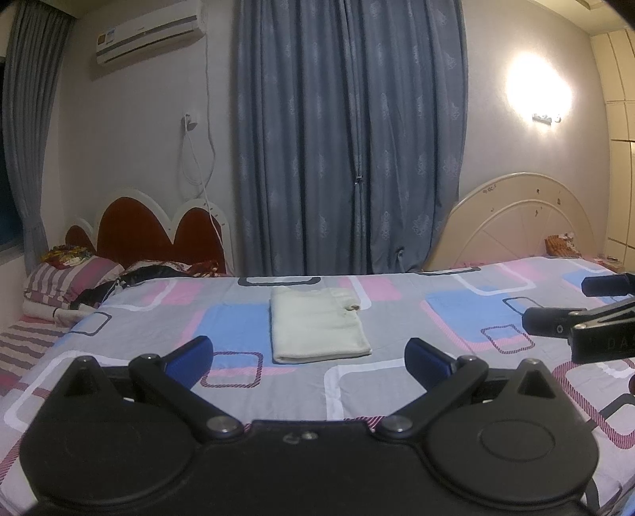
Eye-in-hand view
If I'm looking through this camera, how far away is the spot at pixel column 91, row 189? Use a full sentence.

The camera sees the spot at pixel column 91, row 189 at a depth of 5.2 ft.

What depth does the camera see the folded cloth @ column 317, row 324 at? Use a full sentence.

The camera is separated from the folded cloth @ column 317, row 324 by 1.9 ft.

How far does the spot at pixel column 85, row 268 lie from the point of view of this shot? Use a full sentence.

The spot at pixel column 85, row 268 appears at a camera distance of 4.2 ft.

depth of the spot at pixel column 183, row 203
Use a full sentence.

The spot at pixel column 183, row 203 sits 5.4 ft from the camera.

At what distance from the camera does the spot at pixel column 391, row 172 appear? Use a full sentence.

The distance between the camera and the spot at pixel column 391, row 172 comes out to 5.1 ft.

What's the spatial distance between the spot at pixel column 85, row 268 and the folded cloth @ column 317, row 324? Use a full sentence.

Measured in 3D, the distance from the spot at pixel column 85, row 268 to the folded cloth @ column 317, row 324 is 4.7 ft.

